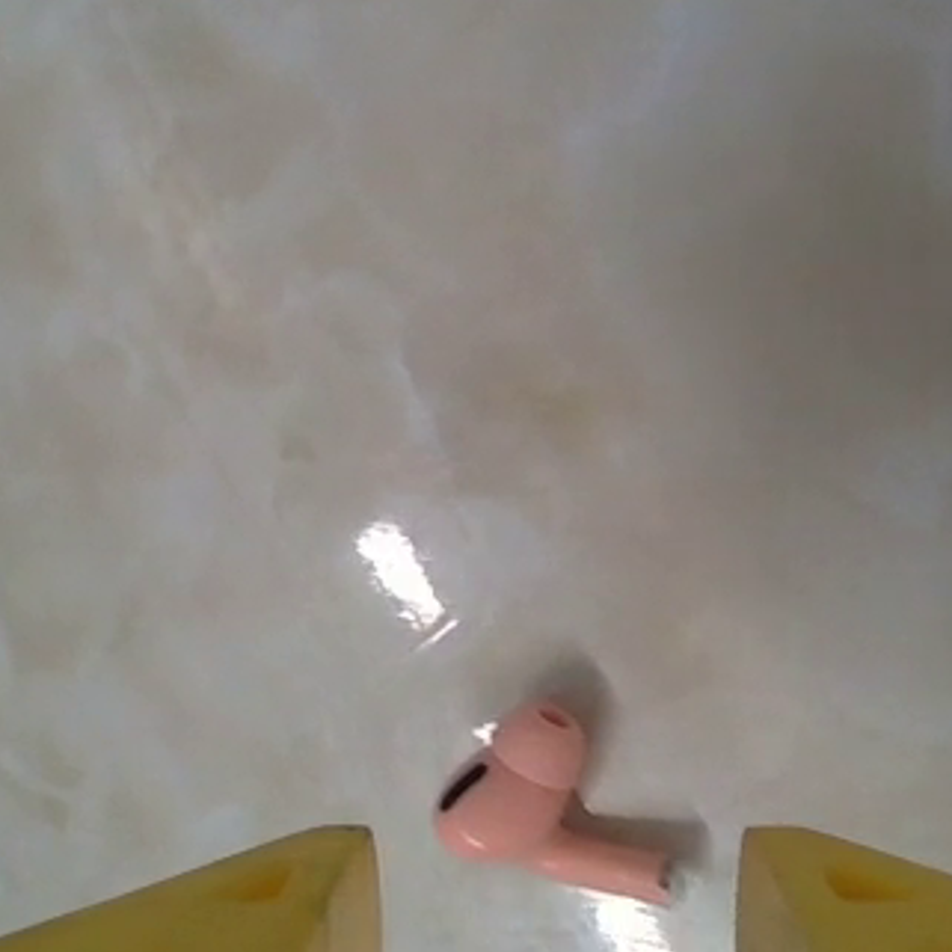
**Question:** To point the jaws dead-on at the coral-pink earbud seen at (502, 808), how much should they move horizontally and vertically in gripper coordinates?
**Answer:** It's 1 cm left and 3 cm down in the gripper's frame.

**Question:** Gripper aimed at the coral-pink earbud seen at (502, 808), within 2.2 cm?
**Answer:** no

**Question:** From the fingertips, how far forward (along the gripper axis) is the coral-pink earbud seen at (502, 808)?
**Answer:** 4 cm ahead.

